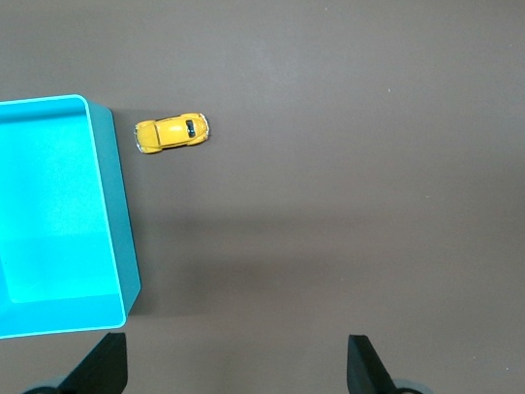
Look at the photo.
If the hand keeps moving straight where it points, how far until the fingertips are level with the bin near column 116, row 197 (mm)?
371 mm
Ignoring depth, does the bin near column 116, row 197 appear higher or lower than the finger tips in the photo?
higher
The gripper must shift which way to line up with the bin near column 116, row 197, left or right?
left
